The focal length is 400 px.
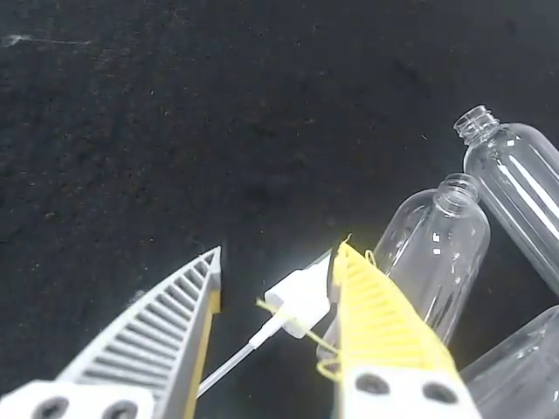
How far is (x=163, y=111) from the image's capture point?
22.4cm

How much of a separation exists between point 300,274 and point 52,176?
129 mm

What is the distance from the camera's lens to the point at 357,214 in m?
0.209

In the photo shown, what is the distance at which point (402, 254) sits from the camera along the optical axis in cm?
17.9

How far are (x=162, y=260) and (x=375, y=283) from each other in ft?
0.335

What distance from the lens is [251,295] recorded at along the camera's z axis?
7.08 inches

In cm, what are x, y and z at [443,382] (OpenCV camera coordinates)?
(3.4, 3.5, 7.9)

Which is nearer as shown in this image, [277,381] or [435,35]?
[277,381]

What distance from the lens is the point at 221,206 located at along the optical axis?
19.8cm

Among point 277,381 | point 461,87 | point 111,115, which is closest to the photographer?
point 277,381

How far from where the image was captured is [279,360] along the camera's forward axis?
169 millimetres

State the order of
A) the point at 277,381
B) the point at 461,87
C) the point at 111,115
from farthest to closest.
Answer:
the point at 461,87
the point at 111,115
the point at 277,381

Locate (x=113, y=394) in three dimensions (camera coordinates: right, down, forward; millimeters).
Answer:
(-26, 32, 67)

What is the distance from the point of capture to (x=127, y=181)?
0.653 feet

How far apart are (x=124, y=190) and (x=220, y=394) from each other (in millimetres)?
104

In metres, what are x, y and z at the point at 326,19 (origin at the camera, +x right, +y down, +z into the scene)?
(0.040, -0.129, 0.278)

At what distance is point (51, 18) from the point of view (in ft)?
0.806

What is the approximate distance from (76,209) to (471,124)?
0.697 ft

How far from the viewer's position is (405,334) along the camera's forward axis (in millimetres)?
96

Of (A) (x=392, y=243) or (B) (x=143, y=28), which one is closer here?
(A) (x=392, y=243)

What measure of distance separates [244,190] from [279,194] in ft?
0.060

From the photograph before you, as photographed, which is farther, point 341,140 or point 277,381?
point 341,140

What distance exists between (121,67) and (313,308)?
6.93 inches
